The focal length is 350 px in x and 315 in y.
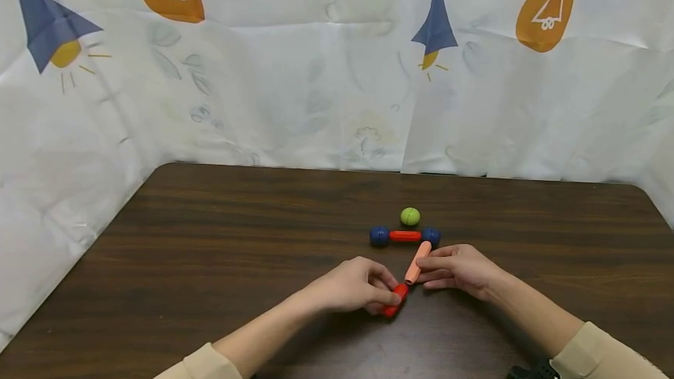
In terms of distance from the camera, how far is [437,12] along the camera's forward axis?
1.506 ft

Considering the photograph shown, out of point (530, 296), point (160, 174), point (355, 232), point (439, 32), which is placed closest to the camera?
point (530, 296)

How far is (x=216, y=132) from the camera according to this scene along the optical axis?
2.372 feet

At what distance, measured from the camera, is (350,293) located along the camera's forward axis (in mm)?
430

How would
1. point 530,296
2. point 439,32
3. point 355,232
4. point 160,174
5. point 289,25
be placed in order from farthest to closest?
point 160,174, point 355,232, point 289,25, point 439,32, point 530,296

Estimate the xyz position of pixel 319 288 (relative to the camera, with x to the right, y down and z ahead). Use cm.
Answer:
(-1.8, 12.8, 43.3)

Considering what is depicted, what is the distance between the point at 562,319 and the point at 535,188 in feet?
1.225

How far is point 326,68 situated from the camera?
0.593 metres

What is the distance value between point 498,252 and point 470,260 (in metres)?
0.135

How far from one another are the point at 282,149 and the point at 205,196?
0.167 meters

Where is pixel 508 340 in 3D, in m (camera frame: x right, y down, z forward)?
(0.239, 0.236, 0.469)

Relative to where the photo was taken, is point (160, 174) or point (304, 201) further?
point (160, 174)

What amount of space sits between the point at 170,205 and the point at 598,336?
0.691 metres

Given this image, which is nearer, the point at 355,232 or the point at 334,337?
the point at 334,337

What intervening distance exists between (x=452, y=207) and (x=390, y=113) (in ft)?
0.770

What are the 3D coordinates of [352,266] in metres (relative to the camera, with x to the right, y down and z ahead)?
(0.021, 0.110, 0.465)

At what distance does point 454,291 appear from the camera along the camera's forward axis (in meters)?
0.527

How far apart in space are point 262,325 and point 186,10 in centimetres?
48.9

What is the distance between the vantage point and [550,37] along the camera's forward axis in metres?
0.457

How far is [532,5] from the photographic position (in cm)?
42.8

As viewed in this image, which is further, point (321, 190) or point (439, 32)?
point (321, 190)

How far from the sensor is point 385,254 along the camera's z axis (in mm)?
594

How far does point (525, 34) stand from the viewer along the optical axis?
0.457m
